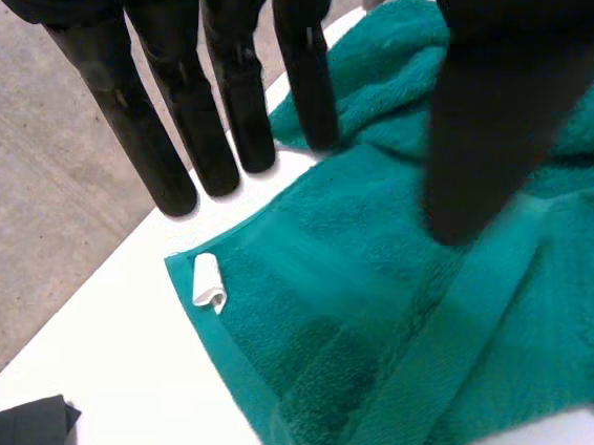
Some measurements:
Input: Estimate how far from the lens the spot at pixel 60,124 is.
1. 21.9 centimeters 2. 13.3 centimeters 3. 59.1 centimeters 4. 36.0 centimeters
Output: 3.
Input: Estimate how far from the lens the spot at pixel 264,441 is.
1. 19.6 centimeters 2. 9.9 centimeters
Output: 1.
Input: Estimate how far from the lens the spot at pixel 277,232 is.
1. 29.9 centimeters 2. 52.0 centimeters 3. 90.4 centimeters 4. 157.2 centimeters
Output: 1.
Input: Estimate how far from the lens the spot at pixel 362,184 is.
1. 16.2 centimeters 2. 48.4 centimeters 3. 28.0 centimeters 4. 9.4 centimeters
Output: 3.
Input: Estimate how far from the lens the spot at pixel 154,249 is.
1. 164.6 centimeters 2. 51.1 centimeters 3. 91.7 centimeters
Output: 2.
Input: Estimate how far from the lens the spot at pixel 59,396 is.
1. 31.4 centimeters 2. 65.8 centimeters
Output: 1.
